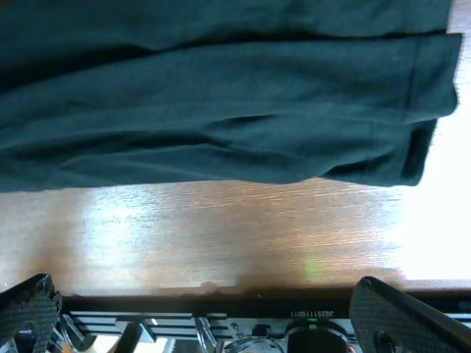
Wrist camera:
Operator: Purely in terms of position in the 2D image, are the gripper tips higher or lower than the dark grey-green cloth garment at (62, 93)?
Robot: lower
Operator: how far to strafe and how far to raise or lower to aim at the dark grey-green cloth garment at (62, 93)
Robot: left 4.9 inches, up 0.9 inches
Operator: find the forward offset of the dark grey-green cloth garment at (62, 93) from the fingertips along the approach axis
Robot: 8.1 inches
